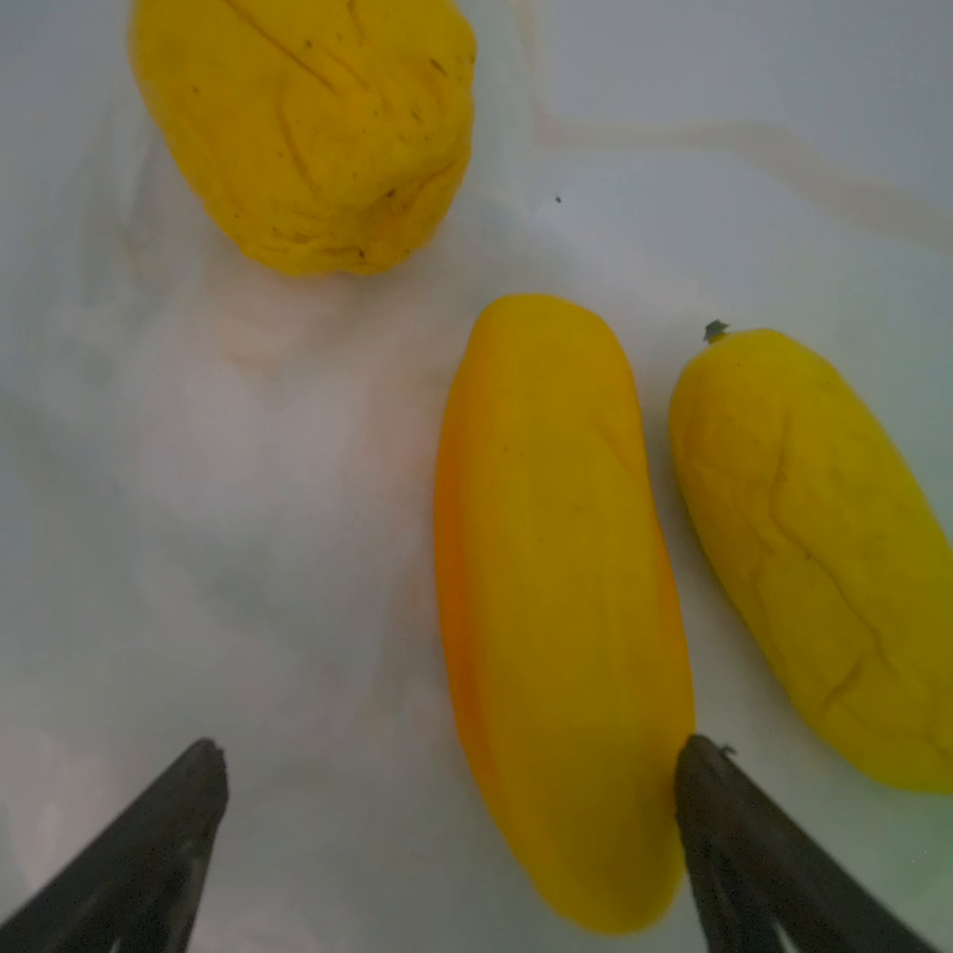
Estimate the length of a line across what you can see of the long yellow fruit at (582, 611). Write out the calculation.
True size ≈ 4.9 cm
Opposite edges: (442, 636), (676, 595)
Size in pixels = √((676 - 442)² + (636 - 595)²) = 238 px
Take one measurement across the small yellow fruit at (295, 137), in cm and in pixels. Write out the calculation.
True size ≈ 6.0 cm
Opposite edges: (165, 137), (470, 137)
Size in pixels = 470 - 165 = 305 px
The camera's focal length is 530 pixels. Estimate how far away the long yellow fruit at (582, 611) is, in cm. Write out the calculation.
Depth = focal length · true size / size in pixels = 530 · 4.9 / 238 = 10.9 cm
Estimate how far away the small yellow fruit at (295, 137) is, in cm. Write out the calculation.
Depth = focal length · true size / size in pixels = 530 · 6.0 / 305 = 10.4 cm
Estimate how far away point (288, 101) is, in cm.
9.6
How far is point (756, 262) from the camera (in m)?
0.19
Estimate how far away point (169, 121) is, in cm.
9.9
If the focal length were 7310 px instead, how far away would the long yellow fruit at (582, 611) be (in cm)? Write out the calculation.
Depth = focal length · true size / size in pixels = 7310 · 4.9 / 238 = 150.5 cm
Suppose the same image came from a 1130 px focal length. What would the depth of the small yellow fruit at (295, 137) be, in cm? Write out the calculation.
Depth = focal length · true size / size in pixels = 1130 · 6.0 / 305 = 22.2 cm
